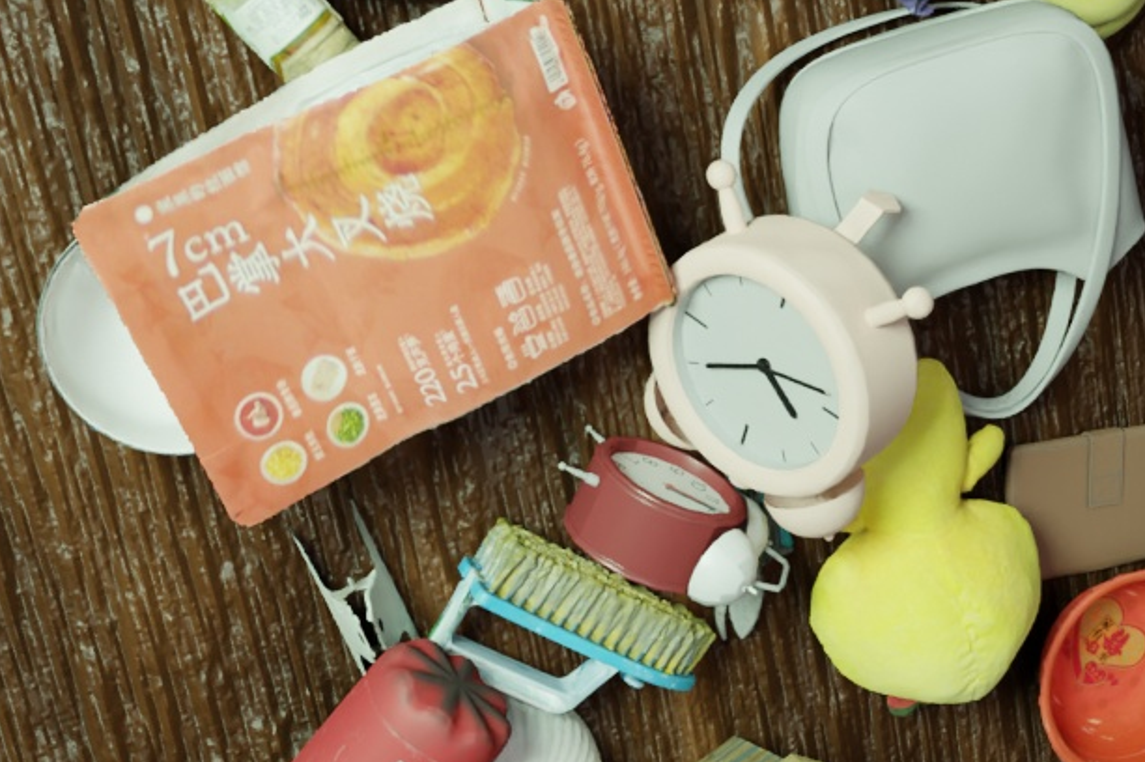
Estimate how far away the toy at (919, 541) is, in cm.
91.8
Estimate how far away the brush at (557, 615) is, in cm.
87.5
